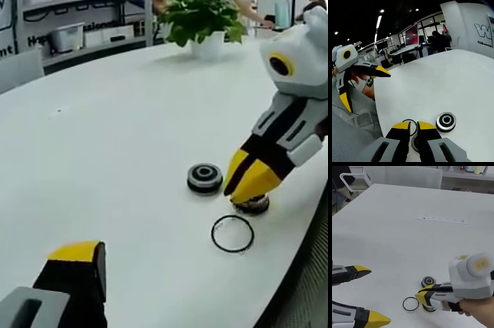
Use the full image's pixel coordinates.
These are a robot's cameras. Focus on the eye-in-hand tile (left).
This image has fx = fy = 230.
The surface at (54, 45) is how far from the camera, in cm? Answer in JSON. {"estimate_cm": 206}
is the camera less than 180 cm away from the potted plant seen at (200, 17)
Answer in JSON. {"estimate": true}
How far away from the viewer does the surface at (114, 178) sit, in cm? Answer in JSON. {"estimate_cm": 32}
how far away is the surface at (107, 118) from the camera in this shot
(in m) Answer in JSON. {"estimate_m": 0.49}
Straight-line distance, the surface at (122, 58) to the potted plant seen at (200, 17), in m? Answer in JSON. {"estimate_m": 0.48}
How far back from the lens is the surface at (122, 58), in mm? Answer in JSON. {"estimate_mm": 1088}
